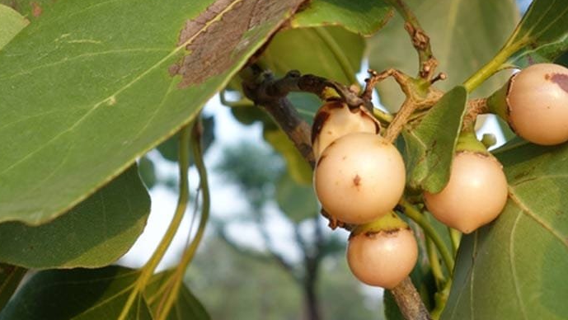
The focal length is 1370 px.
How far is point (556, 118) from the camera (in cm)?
28.2
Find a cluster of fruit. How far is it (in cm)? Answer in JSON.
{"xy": [469, 185], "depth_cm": 27.7}
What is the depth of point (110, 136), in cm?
24.9
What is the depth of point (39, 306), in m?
0.344
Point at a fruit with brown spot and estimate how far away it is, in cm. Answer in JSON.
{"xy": [359, 178], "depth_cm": 27.0}
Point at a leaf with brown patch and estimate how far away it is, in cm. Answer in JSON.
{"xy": [559, 248], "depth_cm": 26.5}
